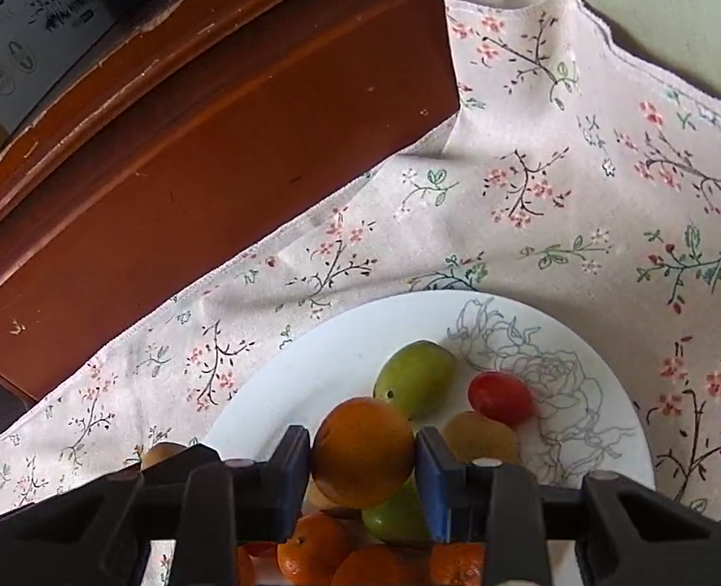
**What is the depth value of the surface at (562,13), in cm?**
Its depth is about 21.4 cm.

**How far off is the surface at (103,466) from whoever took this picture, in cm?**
The camera is 30.3 cm from the surface at (103,466).

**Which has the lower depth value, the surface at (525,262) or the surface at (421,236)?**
The surface at (525,262), it seems.

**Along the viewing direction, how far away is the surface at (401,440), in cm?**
The depth is 13.4 cm.

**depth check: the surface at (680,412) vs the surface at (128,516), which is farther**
I'd go with the surface at (680,412).

